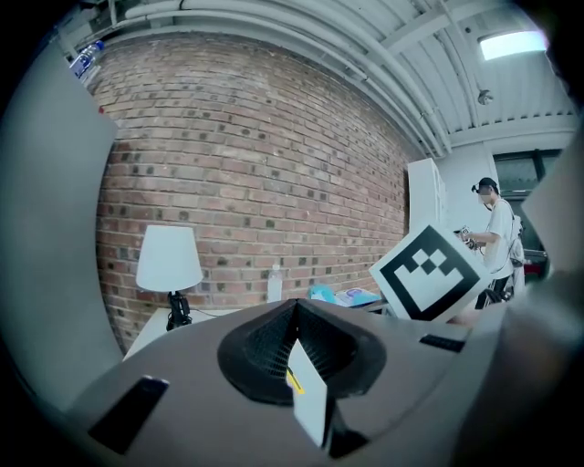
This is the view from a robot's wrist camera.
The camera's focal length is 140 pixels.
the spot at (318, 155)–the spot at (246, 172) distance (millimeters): 414
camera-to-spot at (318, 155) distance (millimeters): 712
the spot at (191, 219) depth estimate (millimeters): 476
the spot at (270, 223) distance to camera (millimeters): 616
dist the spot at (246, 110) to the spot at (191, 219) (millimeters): 578
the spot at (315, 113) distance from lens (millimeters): 693
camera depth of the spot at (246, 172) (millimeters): 560
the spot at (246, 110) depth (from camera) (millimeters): 532
